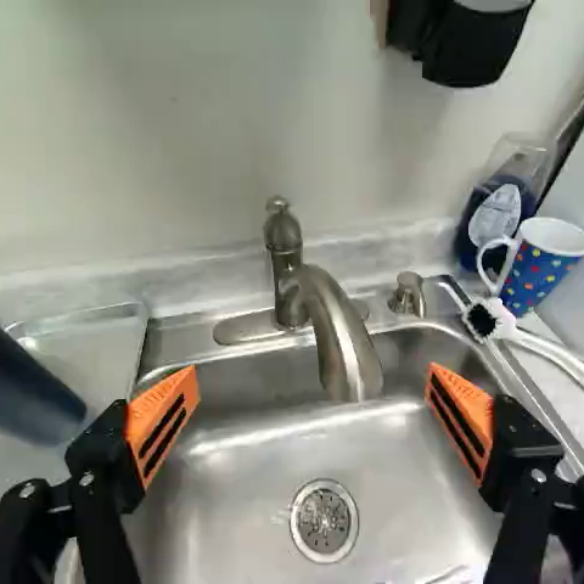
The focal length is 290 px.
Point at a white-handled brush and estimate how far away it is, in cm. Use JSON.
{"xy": [488, 321], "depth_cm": 42.8}
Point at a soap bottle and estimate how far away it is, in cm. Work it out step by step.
Pixel: (505, 197)
Edges: (474, 190), (527, 218)
Size in the image = sqrt((527 - 474)^2 + (218 - 190)^2) = 60 px
True size: about 8.9 cm
Depth = focal length * true size / size in the image = 290 * 8.9 / 60 = 43.0 cm
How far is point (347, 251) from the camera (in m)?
0.51
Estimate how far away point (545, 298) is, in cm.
47.3
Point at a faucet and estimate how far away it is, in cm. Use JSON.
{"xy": [344, 352], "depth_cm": 22.5}
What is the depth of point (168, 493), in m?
0.48
